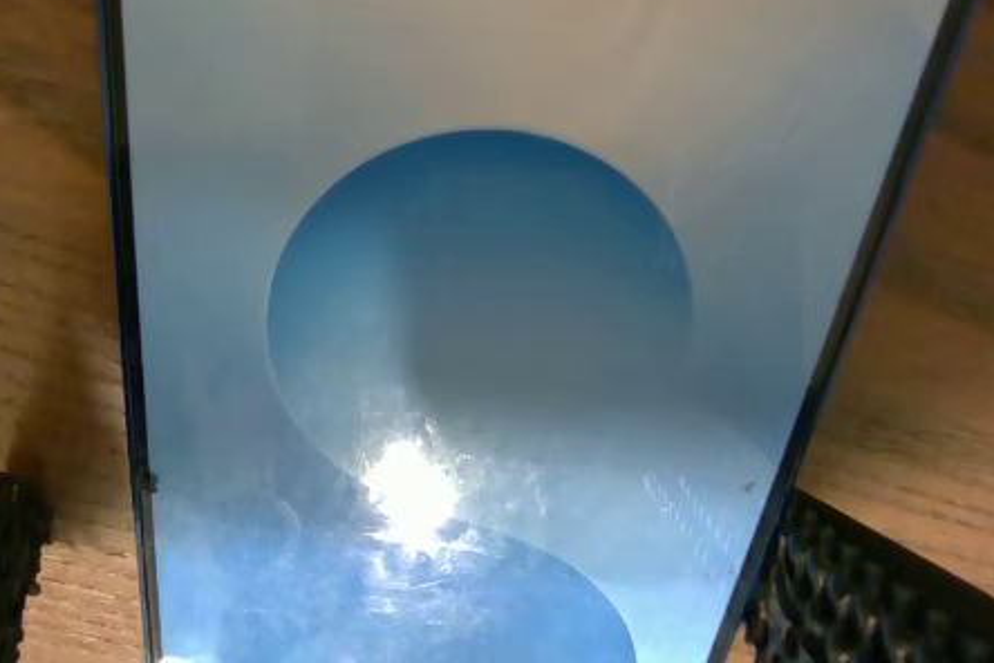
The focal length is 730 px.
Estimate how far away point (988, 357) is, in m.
0.086
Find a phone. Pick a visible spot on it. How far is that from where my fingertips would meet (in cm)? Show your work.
Where the fingertips would meet: at (385, 518), depth ≈ 9.5 cm
Phone: at (524, 90), depth ≈ 6.6 cm
Ahead = object depth - fingertip depth = 6.6 - 9.5 = -2.9 cm
Right of the fingertips ≈ 1.3 cm
Down from the fingertips ≈ -4.9 cm
Total distance = √(ahead² + right² + down²) = √((-2.9)² + 1.3² + (-4.9)²) = 5.8 cm
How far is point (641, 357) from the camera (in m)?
0.077
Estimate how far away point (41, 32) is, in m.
0.072
